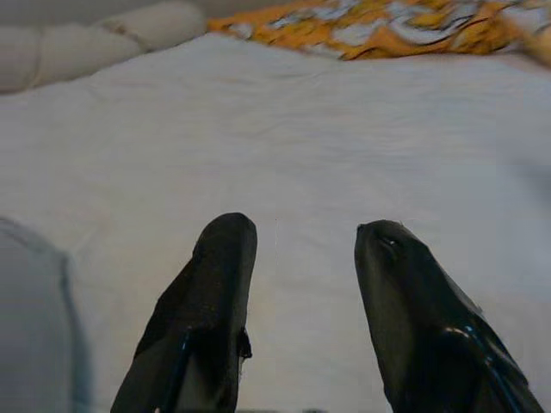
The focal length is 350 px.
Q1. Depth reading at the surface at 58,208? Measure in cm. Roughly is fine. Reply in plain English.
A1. As far as I can tell, the surface at 58,208 is 48 cm from the camera.

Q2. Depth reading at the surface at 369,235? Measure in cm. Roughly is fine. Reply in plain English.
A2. As far as I can tell, the surface at 369,235 is 9 cm from the camera.

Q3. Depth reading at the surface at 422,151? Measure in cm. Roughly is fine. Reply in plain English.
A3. As far as I can tell, the surface at 422,151 is 49 cm from the camera.

